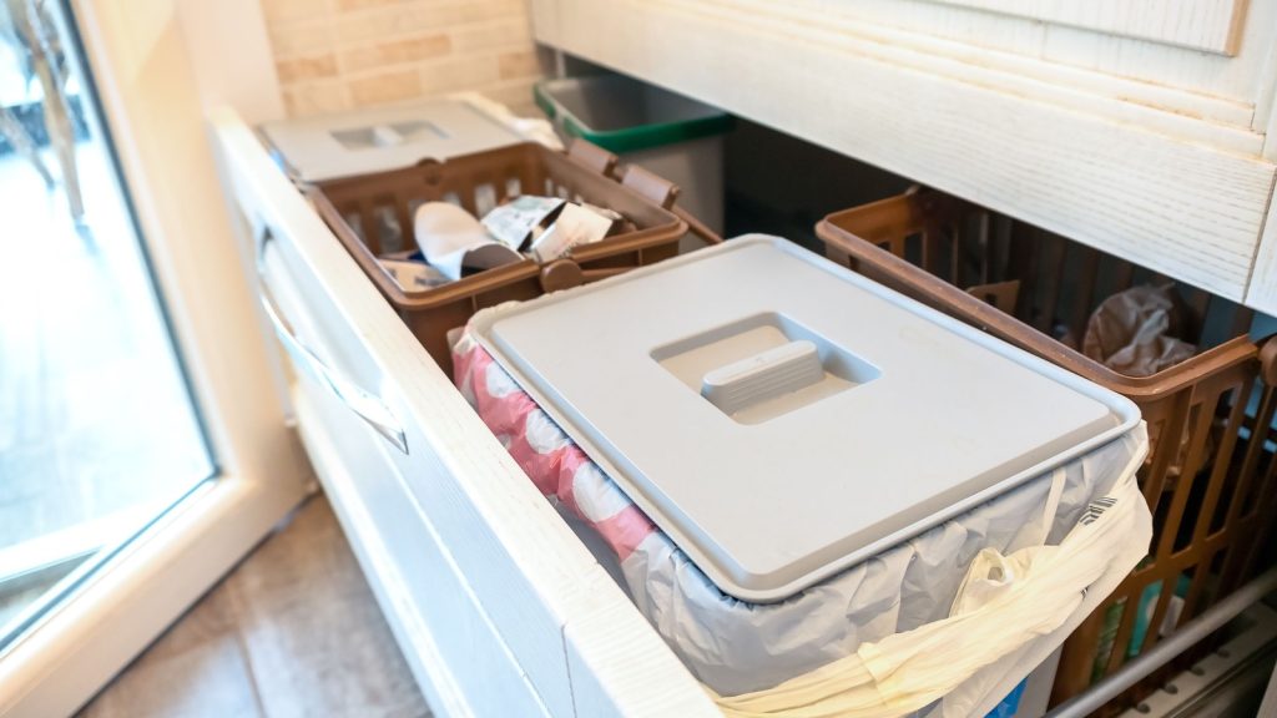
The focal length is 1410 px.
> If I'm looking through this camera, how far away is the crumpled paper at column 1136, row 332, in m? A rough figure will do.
It's about 0.92 m away.
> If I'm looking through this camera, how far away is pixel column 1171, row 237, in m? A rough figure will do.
It's about 0.76 m away.
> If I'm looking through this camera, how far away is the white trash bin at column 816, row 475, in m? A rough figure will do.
It's about 0.69 m away.
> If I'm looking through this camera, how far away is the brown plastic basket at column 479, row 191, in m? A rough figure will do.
It's about 1.14 m away.
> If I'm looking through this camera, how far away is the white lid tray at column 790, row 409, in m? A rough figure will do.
It's about 0.77 m away.
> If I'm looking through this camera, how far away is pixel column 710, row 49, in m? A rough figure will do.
It's about 1.08 m away.
